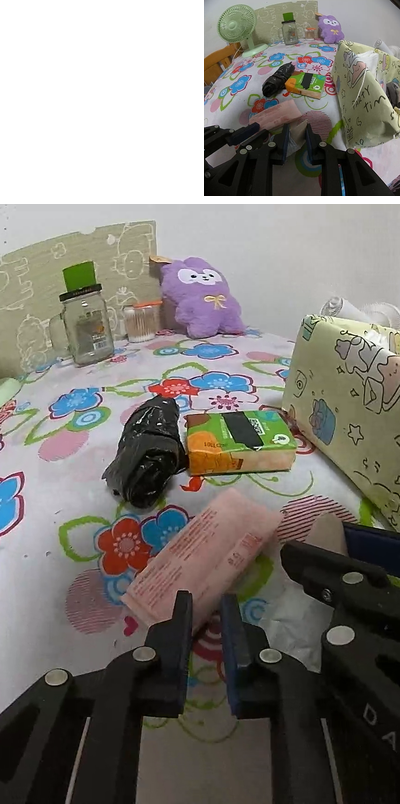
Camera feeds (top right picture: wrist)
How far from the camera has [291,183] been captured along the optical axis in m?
0.085

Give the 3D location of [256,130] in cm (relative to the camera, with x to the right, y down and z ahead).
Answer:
(-7.1, 5.1, 12.6)

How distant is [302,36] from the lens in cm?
51.4

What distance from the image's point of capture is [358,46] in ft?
0.419

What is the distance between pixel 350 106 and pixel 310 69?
6.81 inches

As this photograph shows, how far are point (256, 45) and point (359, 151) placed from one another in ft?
2.237

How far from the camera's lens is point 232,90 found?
0.225m

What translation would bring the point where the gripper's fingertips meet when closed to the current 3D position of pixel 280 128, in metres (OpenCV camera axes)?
(-0.027, 0.005, 0.015)

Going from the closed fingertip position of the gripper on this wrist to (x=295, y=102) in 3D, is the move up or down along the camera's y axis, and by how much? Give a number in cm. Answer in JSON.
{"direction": "up", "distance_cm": 3.5}

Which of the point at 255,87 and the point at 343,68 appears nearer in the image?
the point at 343,68

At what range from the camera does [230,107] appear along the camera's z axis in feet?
0.592

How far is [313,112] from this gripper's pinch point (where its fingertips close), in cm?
4.6

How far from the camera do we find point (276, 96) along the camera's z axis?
0.190m

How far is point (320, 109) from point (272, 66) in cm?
21.7

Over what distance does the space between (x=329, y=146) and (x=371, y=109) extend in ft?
0.160

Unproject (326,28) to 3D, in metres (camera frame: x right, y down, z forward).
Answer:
(0.136, -0.376, 0.384)

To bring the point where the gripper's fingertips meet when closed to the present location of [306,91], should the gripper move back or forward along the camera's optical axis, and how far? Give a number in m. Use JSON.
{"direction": "forward", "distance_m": 0.042}

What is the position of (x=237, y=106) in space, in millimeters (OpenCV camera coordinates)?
(-152, 19, 180)

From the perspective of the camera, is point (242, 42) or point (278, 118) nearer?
point (278, 118)

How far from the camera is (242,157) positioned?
51mm

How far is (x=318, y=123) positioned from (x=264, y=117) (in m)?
0.090

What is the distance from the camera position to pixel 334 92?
18.7cm

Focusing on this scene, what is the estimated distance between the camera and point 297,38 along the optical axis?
413mm

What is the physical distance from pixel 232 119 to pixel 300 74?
178 millimetres

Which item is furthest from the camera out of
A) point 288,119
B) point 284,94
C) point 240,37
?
point 240,37

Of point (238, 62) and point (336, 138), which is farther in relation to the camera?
point (238, 62)

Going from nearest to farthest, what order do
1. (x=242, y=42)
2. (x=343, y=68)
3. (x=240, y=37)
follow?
(x=343, y=68) < (x=240, y=37) < (x=242, y=42)
